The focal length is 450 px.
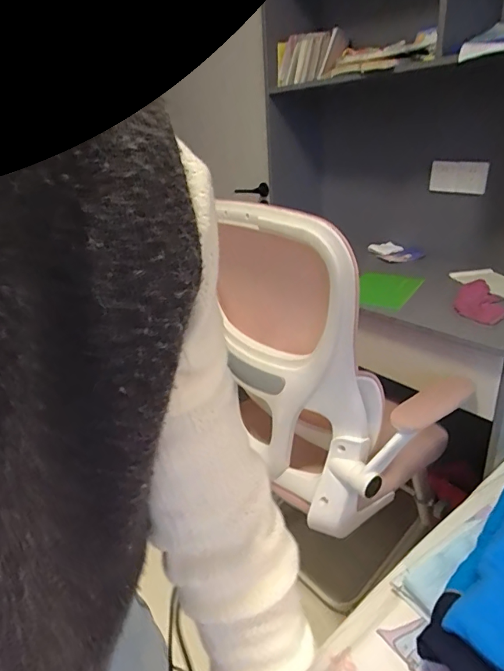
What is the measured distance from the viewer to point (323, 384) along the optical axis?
79.3 cm

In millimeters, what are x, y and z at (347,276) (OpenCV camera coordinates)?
(143, -88, 667)

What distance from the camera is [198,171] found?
0.226 m

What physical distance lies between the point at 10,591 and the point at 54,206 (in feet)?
0.555

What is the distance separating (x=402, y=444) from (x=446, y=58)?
84.3 cm

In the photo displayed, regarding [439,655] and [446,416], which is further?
[446,416]

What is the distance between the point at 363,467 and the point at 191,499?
631mm

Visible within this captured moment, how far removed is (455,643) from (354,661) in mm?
147

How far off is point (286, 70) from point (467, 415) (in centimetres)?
114.7

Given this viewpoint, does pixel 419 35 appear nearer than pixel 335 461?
No

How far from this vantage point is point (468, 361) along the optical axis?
0.925 meters

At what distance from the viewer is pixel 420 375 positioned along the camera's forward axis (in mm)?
1035

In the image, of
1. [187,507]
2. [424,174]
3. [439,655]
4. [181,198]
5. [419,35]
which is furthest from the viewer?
[424,174]

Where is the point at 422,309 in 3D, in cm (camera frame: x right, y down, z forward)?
(53.6, -8.3, 140.8)

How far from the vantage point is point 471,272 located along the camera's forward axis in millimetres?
1244

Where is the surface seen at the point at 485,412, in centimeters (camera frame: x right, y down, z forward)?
(48.8, 16.1, 93.5)

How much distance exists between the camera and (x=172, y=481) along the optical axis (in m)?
0.266

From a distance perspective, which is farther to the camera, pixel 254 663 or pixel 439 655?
pixel 439 655

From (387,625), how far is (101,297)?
703 mm

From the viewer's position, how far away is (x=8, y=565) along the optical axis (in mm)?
194

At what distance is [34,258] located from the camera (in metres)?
0.172

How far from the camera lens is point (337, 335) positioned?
720 millimetres

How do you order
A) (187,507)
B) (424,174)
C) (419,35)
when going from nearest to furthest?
(187,507), (419,35), (424,174)
